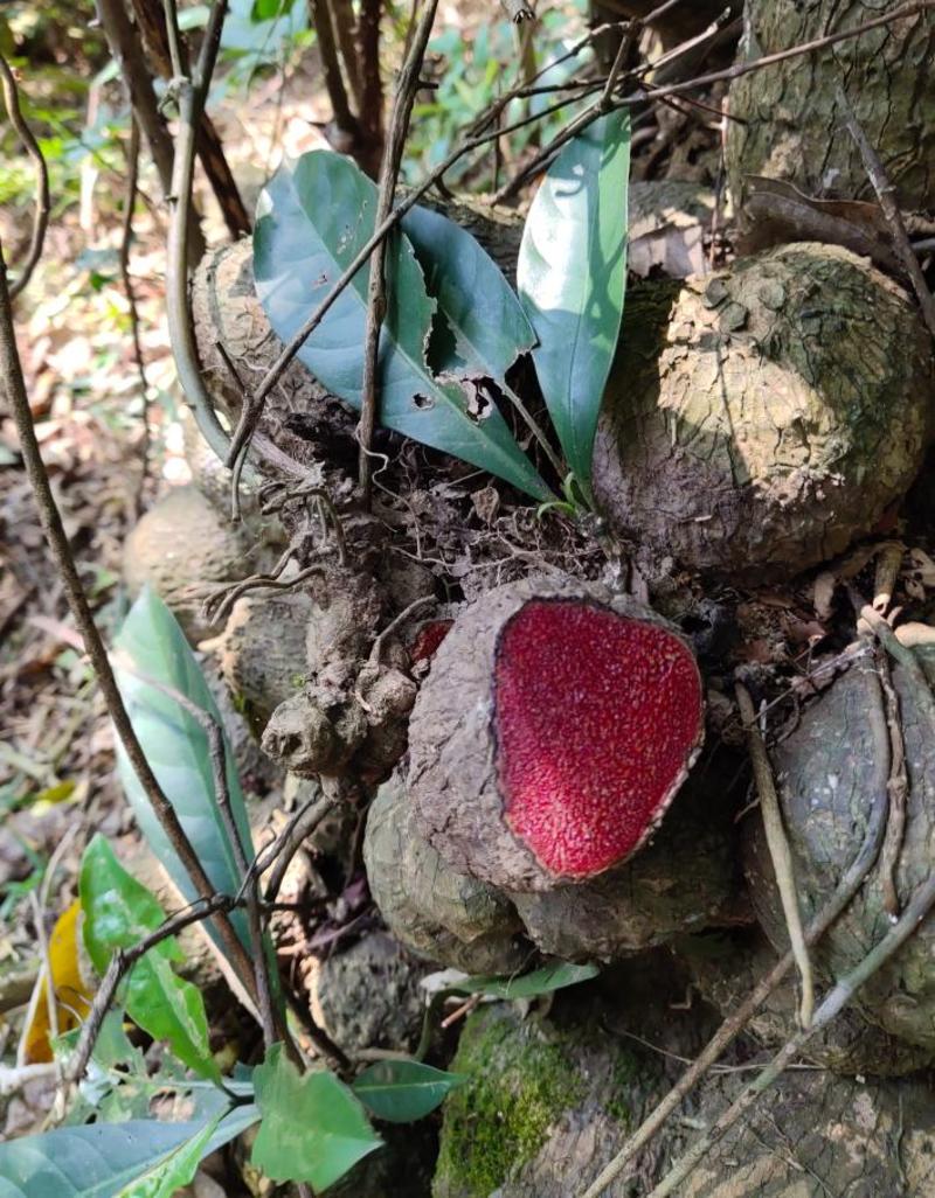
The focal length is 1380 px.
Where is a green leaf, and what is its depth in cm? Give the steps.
Pixel: (577, 278)
Opposite edges: (581, 482), (589, 127)
Span in pixels = sqrt((589 - 581)^2 + (482 - 127)^2) = 355 px
Physical span ≈ 15.1 cm
Depth = focal length * physical span / span in pixels = 1380 * 15.1 / 355 = 58.7 cm
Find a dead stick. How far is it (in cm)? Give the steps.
Pixel: (778, 850)
Opposite edges: (740, 683), (809, 1023)
Span in pixels = sqrt((809 - 740)^2 + (1023 - 683)^2) = 347 px
Physical span ≈ 13.5 cm
Depth = focal length * physical span / span in pixels = 1380 * 13.5 / 347 = 53.7 cm
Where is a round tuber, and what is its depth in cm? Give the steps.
Pixel: (552, 732)
Opposite edges: (465, 871), (634, 603)
Span in pixels = sqrt((634 - 465)^2 + (871 - 603)^2) = 317 px
Physical span ≈ 11.7 cm
Depth = focal length * physical span / span in pixels = 1380 * 11.7 / 317 = 50.9 cm
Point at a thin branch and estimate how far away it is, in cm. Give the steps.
Pixel: (131, 294)
Opposite edges: (131, 111), (142, 514)
Span in pixels = sqrt((142 - 131)^2 + (514 - 111)^2) = 403 px
Physical span ≈ 23.5 cm
Depth = focal length * physical span / span in pixels = 1380 * 23.5 / 403 = 80.5 cm
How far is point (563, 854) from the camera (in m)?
0.499
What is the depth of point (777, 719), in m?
0.568
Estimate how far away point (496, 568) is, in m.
0.590
